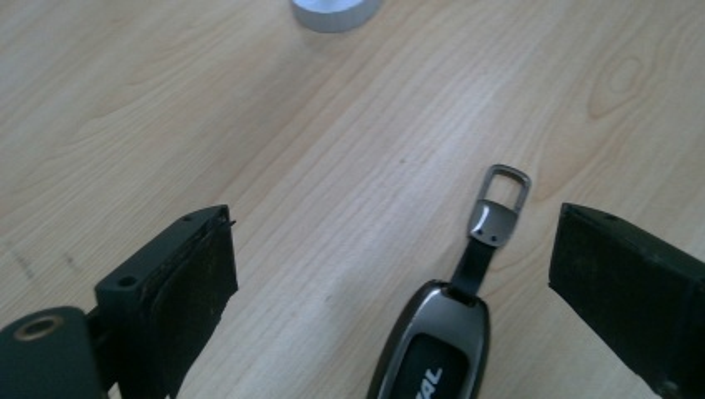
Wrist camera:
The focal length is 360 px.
**Question:** Picture a shutter sliding down over the image from the top. Which gets covered first: the small grey metal carabiner clip located at 493,218 or the key fob located at 434,353?
**Answer:** the small grey metal carabiner clip

**Question:** Turn the image upside down: which of the small grey metal carabiner clip located at 493,218 or the key fob located at 434,353 would now appear higher?
**Answer:** the key fob

